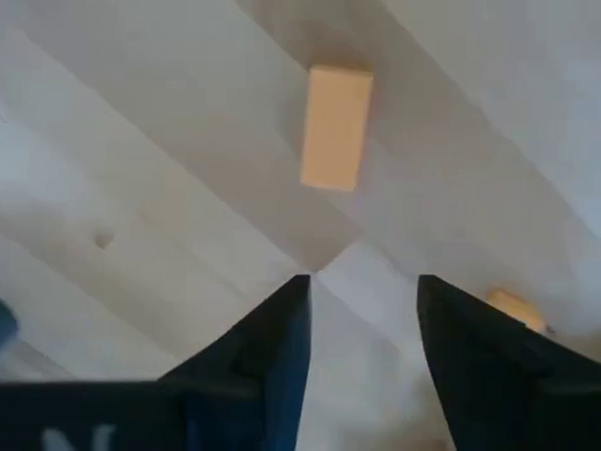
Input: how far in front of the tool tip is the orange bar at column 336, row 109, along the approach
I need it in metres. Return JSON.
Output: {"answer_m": 0.111}
